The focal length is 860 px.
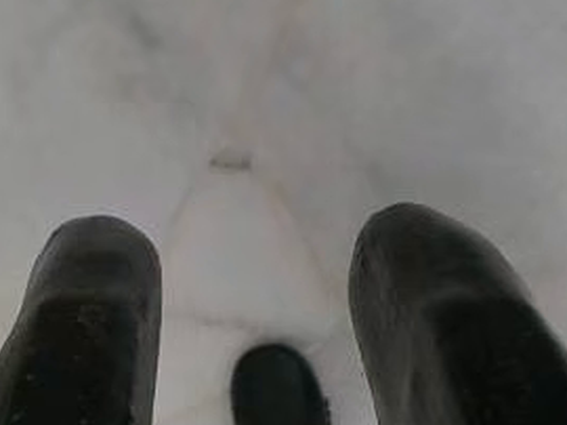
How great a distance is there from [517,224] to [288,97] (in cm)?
19.9

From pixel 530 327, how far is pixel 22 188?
2.075ft

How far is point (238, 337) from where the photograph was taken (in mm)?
654

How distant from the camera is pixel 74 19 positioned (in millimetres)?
668

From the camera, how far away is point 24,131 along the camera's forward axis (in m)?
0.663

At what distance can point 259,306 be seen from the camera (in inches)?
25.81

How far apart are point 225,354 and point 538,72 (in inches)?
12.75

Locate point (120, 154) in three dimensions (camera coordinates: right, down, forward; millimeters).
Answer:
(-130, -46, 662)

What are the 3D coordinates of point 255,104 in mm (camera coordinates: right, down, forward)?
(-23, -85, 664)

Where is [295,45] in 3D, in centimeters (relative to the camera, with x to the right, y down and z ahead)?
(0.8, -13.1, 66.6)

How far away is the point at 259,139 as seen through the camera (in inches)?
26.07

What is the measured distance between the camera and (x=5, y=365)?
69mm

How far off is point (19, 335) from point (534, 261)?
24.69 inches

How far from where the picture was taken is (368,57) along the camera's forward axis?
0.667 metres

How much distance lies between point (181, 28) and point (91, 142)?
0.378 ft

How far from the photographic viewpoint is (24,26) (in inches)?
26.30

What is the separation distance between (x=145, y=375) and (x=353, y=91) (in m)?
0.604

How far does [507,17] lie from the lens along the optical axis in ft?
2.202
